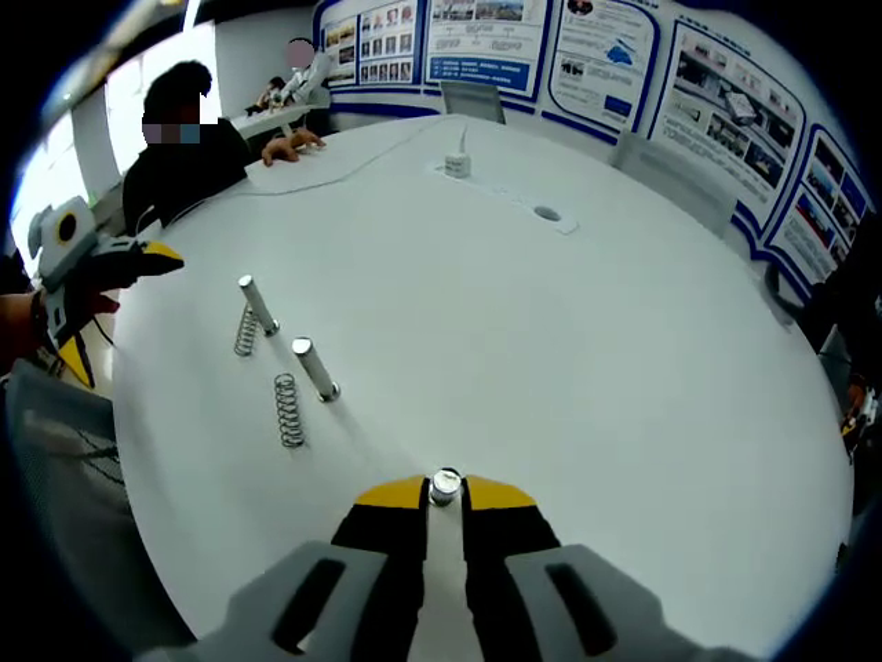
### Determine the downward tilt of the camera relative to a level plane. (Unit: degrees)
Roughly 51°.

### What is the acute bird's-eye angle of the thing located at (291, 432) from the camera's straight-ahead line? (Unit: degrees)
Roughly 27°.

